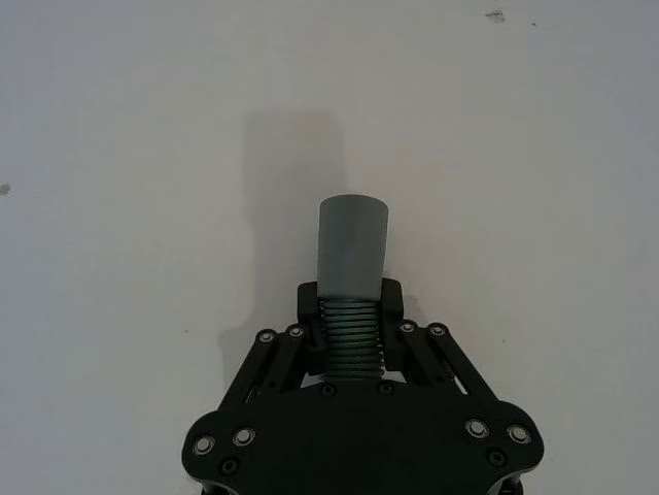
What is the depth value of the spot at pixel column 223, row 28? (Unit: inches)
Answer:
8
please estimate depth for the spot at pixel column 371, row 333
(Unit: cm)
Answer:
16
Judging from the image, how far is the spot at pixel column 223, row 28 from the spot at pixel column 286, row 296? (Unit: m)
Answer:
0.14
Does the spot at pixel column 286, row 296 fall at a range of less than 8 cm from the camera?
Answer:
No.
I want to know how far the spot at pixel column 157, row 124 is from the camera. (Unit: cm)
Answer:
19
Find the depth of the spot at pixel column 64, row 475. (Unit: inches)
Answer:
6
